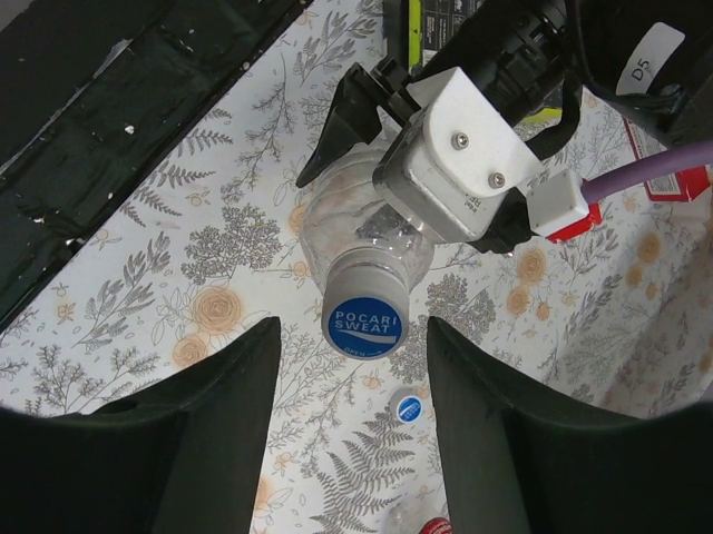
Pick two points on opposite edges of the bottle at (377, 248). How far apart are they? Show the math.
True size ≈ 5.1 cm
Edge pixels: (310, 266), (423, 237)
Apparent size = √((423 - 310)² + (266 - 237)²) = 117 px
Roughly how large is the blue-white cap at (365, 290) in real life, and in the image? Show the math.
True size ≈ 3.8 cm
Edge pixels: (365, 248), (365, 358)
Apparent size = 358 - 248 = 110 px
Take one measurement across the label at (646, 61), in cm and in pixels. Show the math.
True size ≈ 1.3 cm
Edge pixels: (632, 51), (659, 70)
Apparent size = √((659 - 632)² + (70 - 51)²) = 33 px
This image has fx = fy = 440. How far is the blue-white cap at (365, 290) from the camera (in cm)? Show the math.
Distance from the camera = focal length × true size / apparent size = 440 × 3.8 / 110 = 15.2 cm
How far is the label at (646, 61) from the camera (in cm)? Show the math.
Distance from the camera = focal length × true size / apparent size = 440 × 1.3 / 33 = 17.3 cm
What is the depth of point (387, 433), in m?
0.438
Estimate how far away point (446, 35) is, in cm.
34.8
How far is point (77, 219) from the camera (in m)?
0.324
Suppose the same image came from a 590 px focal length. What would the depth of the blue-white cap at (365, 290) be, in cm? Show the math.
Distance from the camera = focal length × true size / apparent size = 590 × 3.8 / 110 = 20.4 cm
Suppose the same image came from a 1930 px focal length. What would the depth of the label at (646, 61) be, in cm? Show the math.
Distance from the camera = focal length × true size / apparent size = 1930 × 1.3 / 33 = 76.0 cm
